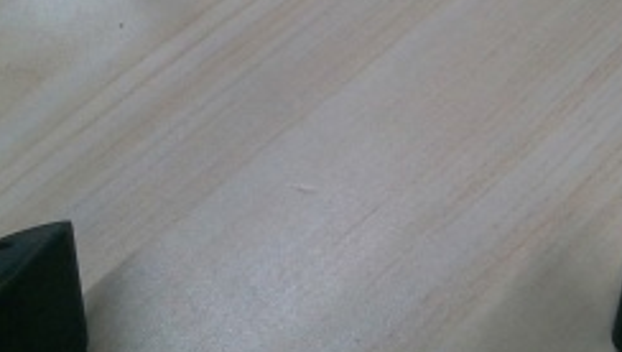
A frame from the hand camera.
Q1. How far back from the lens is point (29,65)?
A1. 161 mm

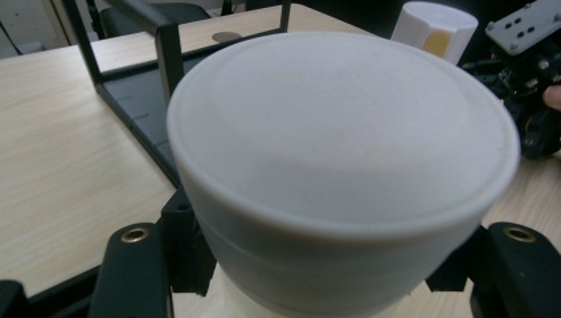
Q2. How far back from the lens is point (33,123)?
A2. 259 mm

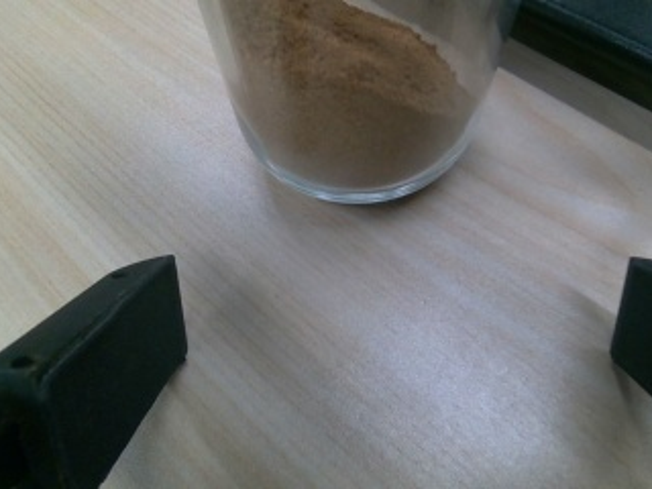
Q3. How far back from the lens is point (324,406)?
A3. 121 mm

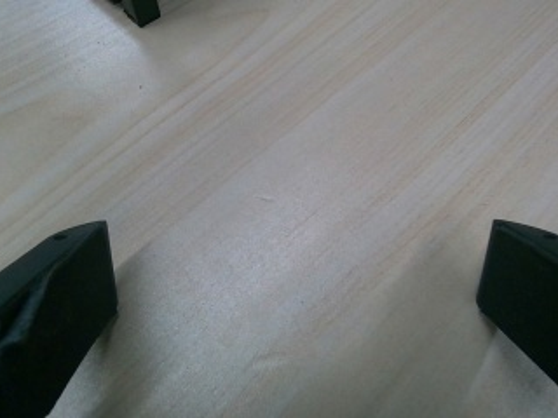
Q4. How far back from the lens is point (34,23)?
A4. 187 mm

